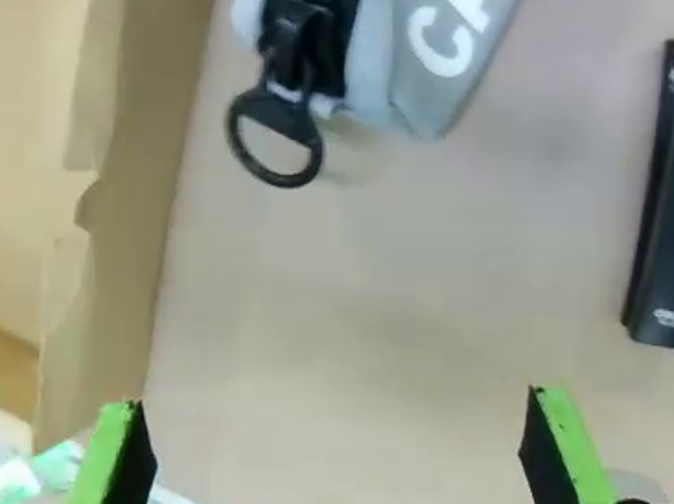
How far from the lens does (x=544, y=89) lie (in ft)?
0.860

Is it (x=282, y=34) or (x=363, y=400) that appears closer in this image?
(x=282, y=34)

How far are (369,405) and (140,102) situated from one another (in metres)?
0.172

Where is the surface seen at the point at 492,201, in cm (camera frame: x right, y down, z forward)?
(6.6, -2.1, 27.7)

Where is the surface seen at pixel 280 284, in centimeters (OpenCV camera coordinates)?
(-2.6, 1.5, 31.3)

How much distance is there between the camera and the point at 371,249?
297mm

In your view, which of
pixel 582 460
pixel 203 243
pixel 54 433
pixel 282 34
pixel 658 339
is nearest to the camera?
pixel 582 460

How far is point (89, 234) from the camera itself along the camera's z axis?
0.862 ft

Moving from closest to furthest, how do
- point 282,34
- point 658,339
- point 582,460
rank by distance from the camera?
point 582,460 → point 282,34 → point 658,339

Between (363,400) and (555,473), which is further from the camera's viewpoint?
(363,400)

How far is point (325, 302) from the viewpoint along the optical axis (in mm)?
307

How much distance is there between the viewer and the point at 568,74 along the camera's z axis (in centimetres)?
25.8

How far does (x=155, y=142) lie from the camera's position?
11.47 inches

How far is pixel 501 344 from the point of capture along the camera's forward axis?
28.5cm

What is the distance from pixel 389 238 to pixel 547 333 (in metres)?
0.081

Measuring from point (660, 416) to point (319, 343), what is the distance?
161 millimetres

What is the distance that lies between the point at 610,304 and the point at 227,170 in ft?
0.604

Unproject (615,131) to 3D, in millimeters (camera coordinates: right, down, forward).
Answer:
(115, -49, 255)

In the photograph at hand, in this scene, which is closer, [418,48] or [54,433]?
[418,48]

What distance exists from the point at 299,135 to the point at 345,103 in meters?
0.027

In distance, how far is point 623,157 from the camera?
0.840 ft

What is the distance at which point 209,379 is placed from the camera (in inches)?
13.19

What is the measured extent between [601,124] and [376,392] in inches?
6.15
